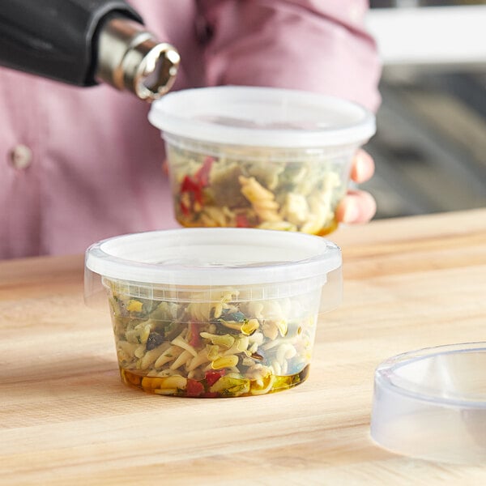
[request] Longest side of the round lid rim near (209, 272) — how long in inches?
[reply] 5 inches
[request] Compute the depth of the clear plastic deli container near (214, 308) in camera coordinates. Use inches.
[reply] 27 inches
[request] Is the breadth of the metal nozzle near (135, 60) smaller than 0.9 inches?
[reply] nope
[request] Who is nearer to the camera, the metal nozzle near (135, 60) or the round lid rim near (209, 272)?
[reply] the round lid rim
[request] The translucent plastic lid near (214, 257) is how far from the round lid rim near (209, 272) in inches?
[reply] 3 inches
